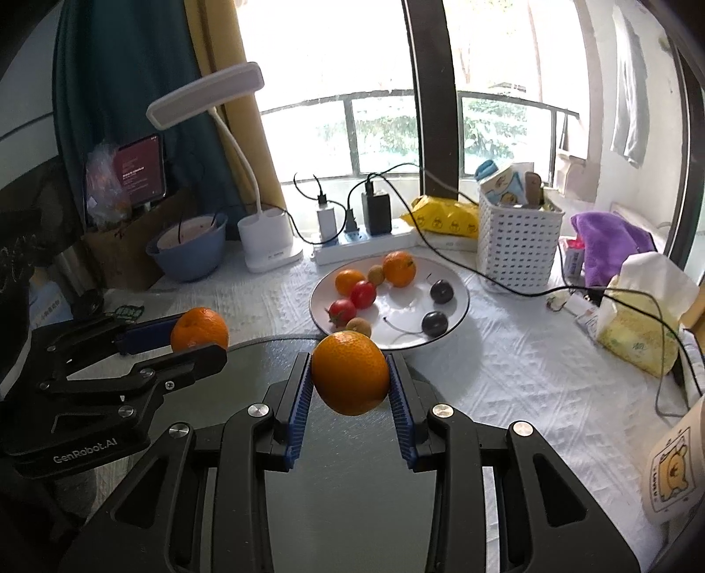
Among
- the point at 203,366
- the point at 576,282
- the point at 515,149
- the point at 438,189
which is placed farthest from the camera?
the point at 515,149

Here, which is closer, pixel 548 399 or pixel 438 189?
pixel 548 399

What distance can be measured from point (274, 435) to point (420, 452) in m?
0.043

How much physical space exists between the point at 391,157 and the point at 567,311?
1.740 metres

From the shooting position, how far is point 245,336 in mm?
306

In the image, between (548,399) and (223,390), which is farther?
(223,390)

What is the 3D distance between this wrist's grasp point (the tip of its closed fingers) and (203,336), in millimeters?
80

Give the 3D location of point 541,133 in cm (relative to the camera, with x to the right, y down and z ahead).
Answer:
(140.9, -112.7, 136.0)

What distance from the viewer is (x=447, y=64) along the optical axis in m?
0.318

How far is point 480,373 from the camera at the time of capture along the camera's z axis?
0.221m

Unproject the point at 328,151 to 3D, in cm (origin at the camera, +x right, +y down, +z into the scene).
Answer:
(-14.4, -96.6, 174.2)

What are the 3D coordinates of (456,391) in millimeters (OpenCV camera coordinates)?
(94, 90, 211)

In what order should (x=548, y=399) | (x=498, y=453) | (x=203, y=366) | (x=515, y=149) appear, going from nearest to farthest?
1. (x=498, y=453)
2. (x=203, y=366)
3. (x=548, y=399)
4. (x=515, y=149)

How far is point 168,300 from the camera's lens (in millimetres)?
384

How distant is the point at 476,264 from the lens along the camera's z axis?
14.56 inches

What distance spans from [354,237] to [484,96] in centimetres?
172.1

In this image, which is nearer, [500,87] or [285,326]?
[285,326]

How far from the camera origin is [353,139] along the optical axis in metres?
1.653

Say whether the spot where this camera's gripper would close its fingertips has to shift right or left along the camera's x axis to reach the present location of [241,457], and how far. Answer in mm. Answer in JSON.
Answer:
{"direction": "left", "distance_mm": 29}

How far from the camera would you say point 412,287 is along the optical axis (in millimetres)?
334

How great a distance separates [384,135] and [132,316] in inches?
70.11

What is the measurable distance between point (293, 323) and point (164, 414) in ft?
0.615

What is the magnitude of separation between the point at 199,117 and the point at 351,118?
1.501 meters

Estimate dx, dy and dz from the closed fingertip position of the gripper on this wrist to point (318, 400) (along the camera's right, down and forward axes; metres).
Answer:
(-0.027, 0.062, 0.093)

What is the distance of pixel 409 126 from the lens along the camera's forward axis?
1558 millimetres

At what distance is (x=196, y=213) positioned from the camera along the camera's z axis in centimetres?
54.4

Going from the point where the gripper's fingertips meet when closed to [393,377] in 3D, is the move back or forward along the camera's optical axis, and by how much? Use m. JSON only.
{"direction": "back", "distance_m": 0.032}
